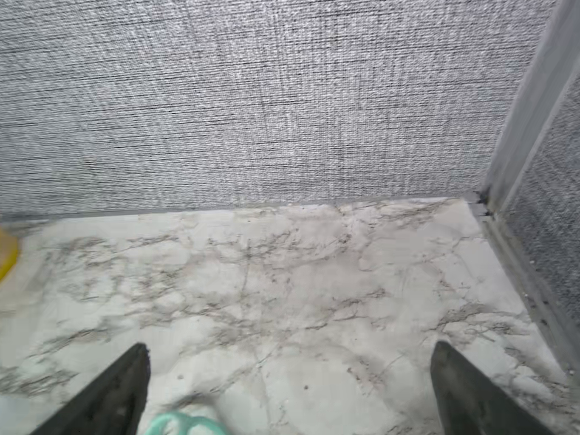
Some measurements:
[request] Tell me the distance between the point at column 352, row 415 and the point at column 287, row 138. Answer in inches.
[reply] 13.7 inches.
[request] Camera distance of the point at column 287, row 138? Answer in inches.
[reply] 17.5 inches.
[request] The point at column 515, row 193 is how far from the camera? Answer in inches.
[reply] 18.1 inches.
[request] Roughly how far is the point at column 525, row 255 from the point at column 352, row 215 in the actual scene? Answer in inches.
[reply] 11.2 inches.
